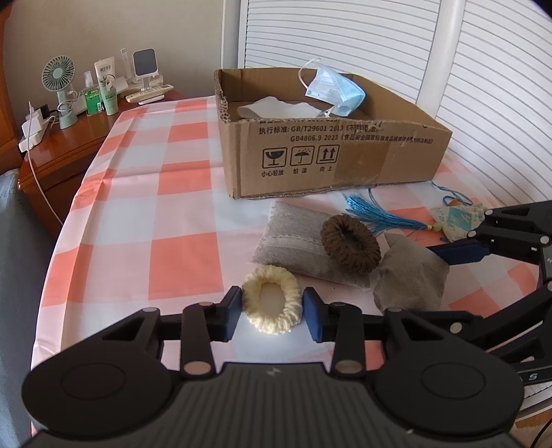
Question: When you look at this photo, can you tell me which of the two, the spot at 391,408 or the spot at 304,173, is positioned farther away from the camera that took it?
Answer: The spot at 304,173.

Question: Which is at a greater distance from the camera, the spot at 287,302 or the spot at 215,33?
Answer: The spot at 215,33.

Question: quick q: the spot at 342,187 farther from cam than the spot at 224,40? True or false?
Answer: False.

